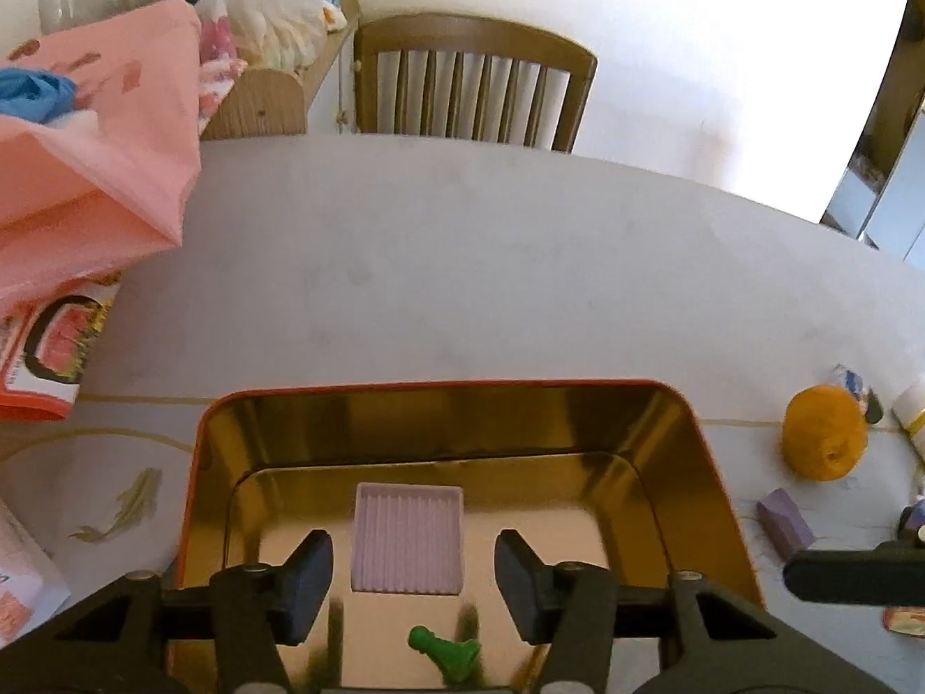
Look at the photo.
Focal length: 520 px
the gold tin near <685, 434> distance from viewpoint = 183 millimeters
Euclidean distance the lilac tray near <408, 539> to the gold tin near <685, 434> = 115 millimeters
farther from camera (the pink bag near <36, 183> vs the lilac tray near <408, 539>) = the lilac tray
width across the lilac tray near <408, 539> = 42 millimeters
